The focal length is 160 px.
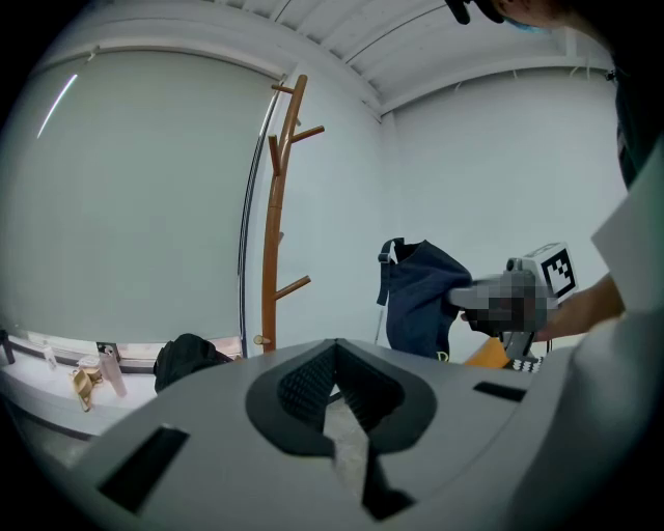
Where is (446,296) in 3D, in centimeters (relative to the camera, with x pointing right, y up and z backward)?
(16.6, -4.4, -19.8)

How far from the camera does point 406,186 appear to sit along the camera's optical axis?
1.12 m

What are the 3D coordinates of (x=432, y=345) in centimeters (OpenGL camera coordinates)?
(13.9, -11.2, -18.4)

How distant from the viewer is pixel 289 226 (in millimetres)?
749

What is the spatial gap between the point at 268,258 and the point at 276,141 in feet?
0.75

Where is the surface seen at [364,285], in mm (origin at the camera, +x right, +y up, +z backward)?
(234, -145, -1140)

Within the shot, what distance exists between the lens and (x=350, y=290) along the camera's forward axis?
3.442 ft

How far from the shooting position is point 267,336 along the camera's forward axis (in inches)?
11.88

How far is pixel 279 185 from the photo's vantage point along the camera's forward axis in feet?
0.99

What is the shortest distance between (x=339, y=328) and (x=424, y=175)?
1323 millimetres

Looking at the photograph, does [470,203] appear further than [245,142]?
Yes

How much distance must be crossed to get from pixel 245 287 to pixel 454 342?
52.98 inches

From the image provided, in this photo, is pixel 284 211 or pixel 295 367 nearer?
pixel 295 367

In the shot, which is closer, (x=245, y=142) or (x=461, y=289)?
(x=461, y=289)

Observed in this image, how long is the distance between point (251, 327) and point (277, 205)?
0.70 meters

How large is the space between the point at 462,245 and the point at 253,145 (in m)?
1.45

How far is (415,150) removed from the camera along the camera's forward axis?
106.2 cm

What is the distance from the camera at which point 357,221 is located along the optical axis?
1.05 meters

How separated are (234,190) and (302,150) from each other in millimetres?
423

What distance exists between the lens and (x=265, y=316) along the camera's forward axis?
30.5 centimetres

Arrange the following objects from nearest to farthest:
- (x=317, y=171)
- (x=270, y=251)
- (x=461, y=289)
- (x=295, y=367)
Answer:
(x=295, y=367) → (x=461, y=289) → (x=270, y=251) → (x=317, y=171)

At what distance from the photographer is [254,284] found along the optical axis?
2.130 ft

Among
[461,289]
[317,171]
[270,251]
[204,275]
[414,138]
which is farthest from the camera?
[414,138]
